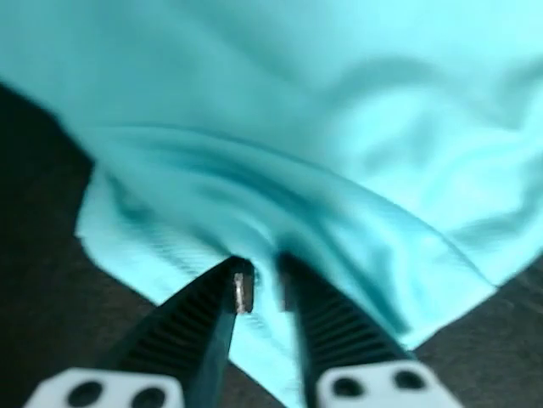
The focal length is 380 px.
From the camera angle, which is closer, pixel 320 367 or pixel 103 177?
pixel 320 367

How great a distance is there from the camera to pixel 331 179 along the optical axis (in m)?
0.132

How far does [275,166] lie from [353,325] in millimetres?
59

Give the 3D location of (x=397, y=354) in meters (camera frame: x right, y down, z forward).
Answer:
(0.028, 0.034, 0.085)

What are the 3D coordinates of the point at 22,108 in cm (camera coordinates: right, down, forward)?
(-7.9, -2.9, 12.5)

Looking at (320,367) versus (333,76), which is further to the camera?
(333,76)

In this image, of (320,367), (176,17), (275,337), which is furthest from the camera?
(275,337)

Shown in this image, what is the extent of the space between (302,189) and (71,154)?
0.078 metres

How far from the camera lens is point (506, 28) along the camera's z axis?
0.125 meters

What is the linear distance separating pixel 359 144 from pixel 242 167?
1.60 inches

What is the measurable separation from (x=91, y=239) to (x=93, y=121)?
40 mm

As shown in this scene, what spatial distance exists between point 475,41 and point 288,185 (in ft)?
0.251

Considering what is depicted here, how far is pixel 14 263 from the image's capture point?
13.5 cm

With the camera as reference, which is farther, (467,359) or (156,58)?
(467,359)

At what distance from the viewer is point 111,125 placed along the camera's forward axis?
0.125m

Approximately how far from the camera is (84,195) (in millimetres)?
132

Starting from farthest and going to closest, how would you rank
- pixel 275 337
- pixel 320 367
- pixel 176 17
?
pixel 275 337 → pixel 176 17 → pixel 320 367

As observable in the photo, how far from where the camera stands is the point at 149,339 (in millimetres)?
88

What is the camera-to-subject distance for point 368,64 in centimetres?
12.7

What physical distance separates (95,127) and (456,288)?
5.34 inches

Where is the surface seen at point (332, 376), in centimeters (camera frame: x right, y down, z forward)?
(1.3, 3.5, 7.5)

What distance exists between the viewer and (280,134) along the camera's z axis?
0.425 ft

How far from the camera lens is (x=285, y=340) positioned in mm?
152
